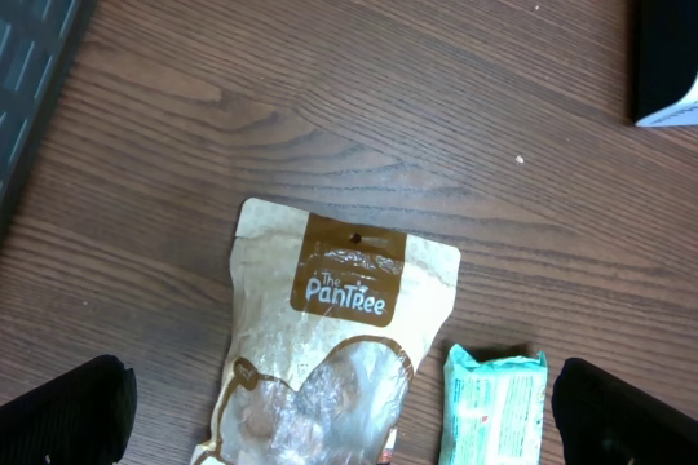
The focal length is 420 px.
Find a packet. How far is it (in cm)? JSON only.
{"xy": [494, 389], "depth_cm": 28.9}
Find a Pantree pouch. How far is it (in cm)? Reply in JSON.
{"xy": [345, 286], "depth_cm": 27.0}
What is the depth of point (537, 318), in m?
0.322
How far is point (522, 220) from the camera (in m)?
0.315
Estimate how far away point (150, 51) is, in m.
0.274
